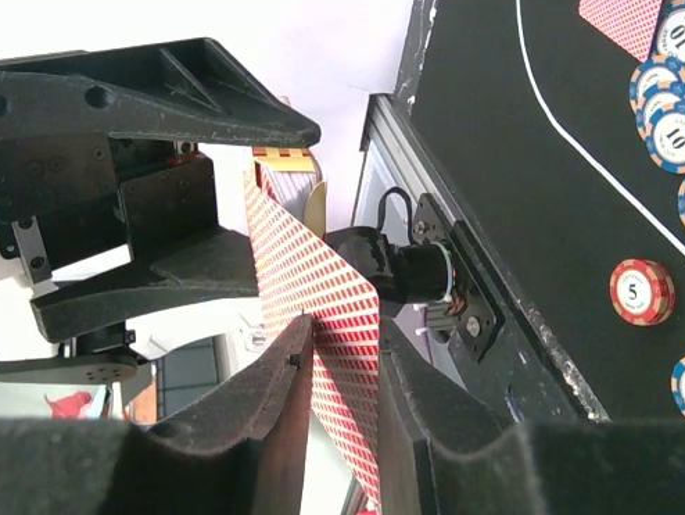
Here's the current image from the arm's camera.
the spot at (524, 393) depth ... 47.7 centimetres
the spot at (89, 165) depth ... 22.6 centimetres
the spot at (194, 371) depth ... 259.7 centimetres
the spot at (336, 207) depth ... 90.6 centimetres
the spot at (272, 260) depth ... 17.9 centimetres
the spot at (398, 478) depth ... 7.4 centimetres
